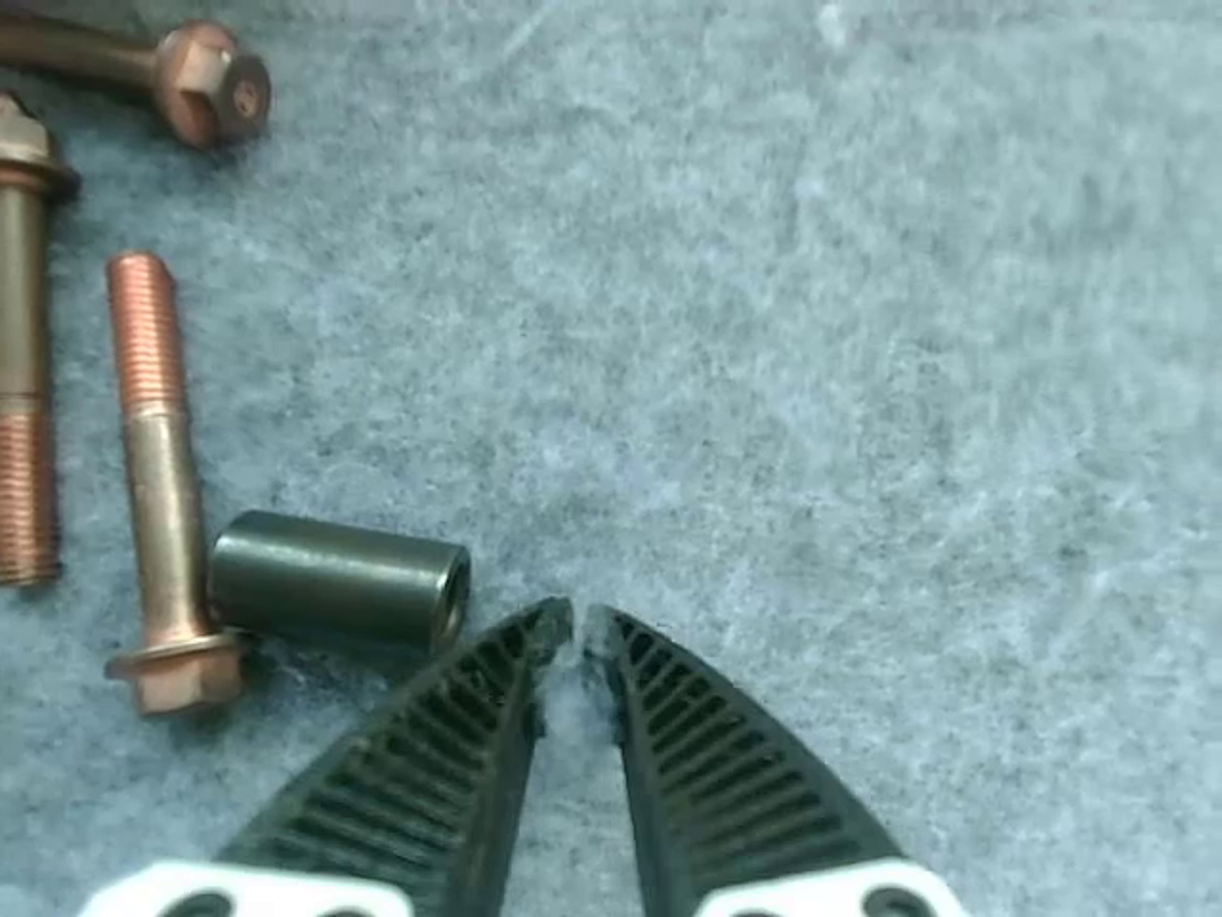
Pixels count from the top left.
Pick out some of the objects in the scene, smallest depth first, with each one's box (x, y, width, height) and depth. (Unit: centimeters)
1. black metal cylinder: [210, 512, 260, 141]; 12.2 cm
2. copper flange bolt: [107, 252, 134, 462]; 12.6 cm
3. copper flange bolt: [0, 13, 271, 134]; 13.5 cm
4. copper flange bolt: [0, 92, 78, 494]; 13.7 cm

